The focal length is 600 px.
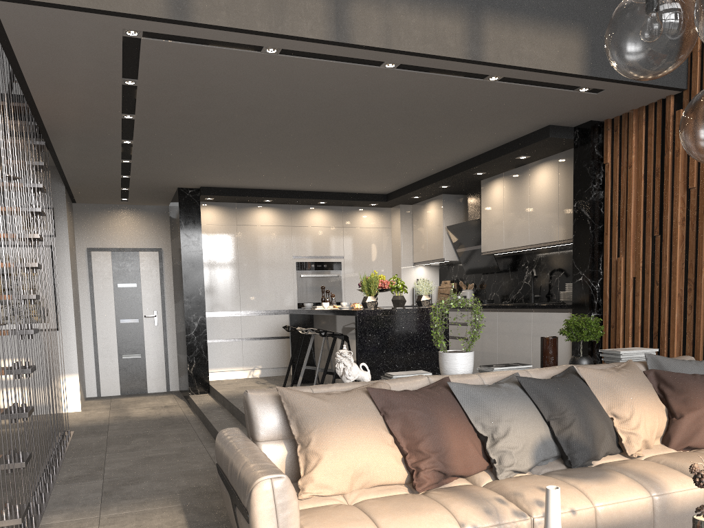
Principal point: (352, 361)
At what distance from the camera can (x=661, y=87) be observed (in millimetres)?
4179

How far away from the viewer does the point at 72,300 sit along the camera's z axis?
7109mm

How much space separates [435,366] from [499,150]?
2.13 m

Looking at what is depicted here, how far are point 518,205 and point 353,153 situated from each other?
178 centimetres

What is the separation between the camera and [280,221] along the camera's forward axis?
8.05 m

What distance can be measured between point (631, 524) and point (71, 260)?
675 centimetres

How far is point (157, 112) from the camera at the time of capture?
442 cm

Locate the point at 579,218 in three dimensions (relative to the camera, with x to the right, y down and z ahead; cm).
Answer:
(193, -121, 510)

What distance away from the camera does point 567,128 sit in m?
5.07

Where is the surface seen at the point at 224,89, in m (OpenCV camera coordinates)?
(-0.84, -1.80, 3.99)

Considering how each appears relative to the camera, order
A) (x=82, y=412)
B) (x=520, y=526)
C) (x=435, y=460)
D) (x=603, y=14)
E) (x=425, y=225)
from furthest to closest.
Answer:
1. (x=425, y=225)
2. (x=82, y=412)
3. (x=603, y=14)
4. (x=435, y=460)
5. (x=520, y=526)

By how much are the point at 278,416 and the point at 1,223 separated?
1771 mm

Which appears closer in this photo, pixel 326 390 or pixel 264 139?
pixel 326 390

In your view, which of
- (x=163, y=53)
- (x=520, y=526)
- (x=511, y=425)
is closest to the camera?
(x=520, y=526)

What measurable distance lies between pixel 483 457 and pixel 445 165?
4.35m

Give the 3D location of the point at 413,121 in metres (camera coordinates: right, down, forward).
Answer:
(0.49, -1.92, 4.81)

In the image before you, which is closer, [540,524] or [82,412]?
[540,524]

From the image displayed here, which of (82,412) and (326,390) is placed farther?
(82,412)

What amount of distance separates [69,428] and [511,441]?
196 inches

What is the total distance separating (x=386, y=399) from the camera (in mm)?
2840

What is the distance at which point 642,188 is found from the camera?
182 inches

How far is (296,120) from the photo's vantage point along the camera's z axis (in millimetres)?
4707

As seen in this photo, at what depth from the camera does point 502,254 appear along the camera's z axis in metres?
6.87
